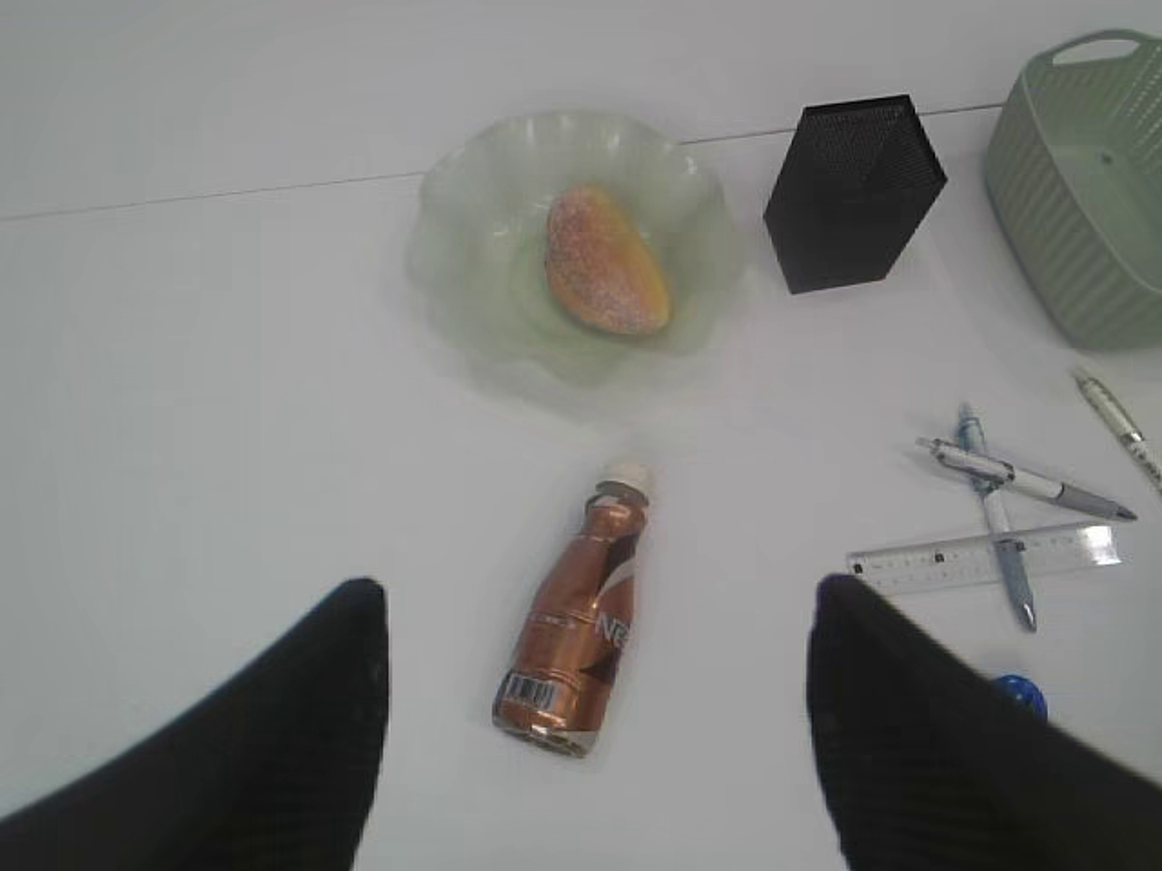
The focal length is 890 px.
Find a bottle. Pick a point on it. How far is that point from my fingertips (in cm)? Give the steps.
Where the fingertips would meet: at (600, 641), depth ≈ 12.0 cm
Bottle: at (551, 703), depth ≈ 45.4 cm
Forward = object depth - fingertip depth = 45.4 - 12.0 = 33.4 cm
Right of the fingertips ≈ -1.9 cm
Down from the fingertips ≈ 11.9 cm
Total distance = sqrt(forward^2 + right^2 + down^2) = sqrt(33.4^2 + (-1.9)^2 + 11.9^2) = 35.5 cm
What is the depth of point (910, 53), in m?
0.746
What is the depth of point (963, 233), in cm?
66.8
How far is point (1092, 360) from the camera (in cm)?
62.6
